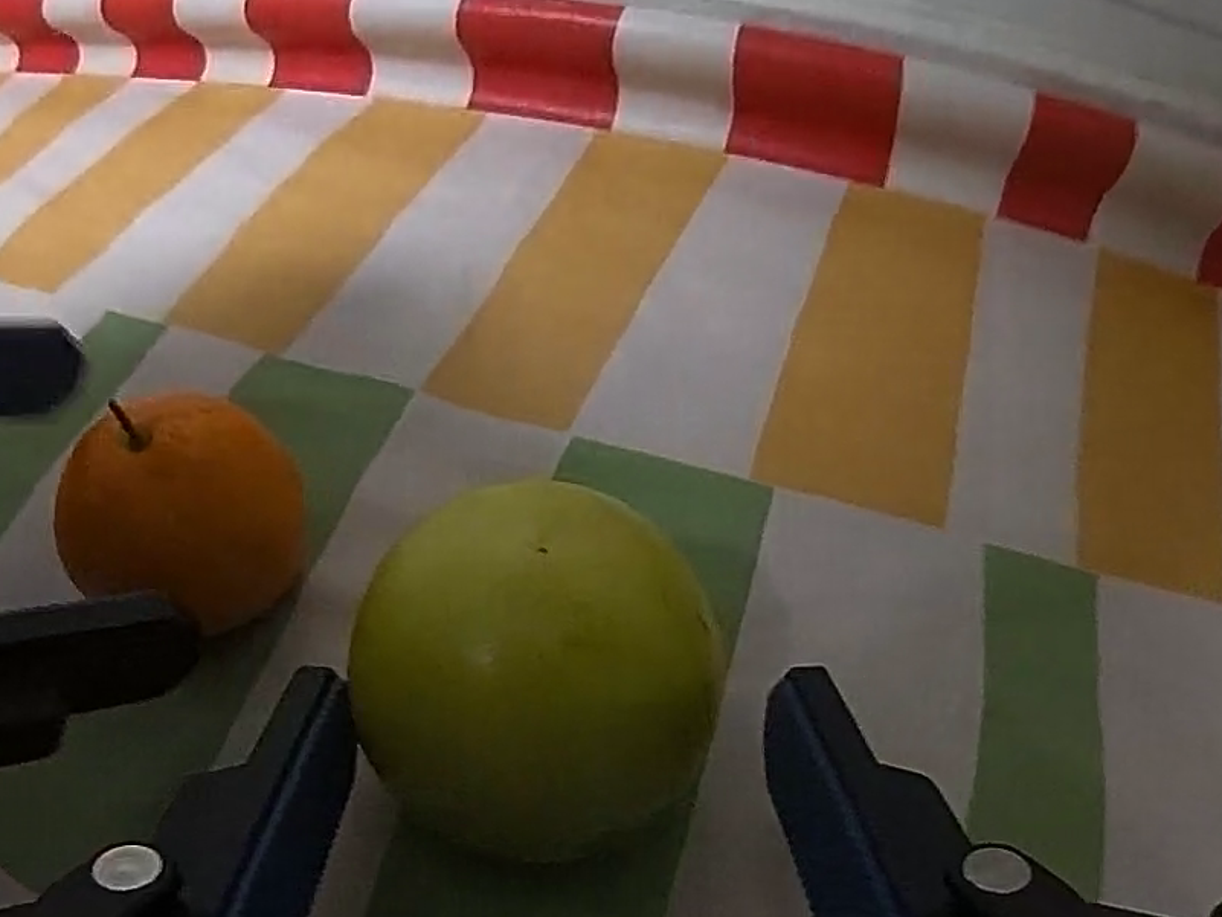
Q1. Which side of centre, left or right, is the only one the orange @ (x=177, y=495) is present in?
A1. left

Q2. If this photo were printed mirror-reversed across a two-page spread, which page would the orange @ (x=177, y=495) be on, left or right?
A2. right

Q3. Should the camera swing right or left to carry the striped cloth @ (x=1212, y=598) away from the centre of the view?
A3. left

